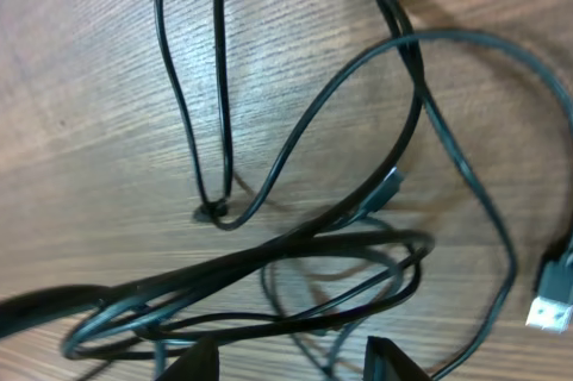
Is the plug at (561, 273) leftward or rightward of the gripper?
right

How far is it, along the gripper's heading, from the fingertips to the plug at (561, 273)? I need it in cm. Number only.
5.0

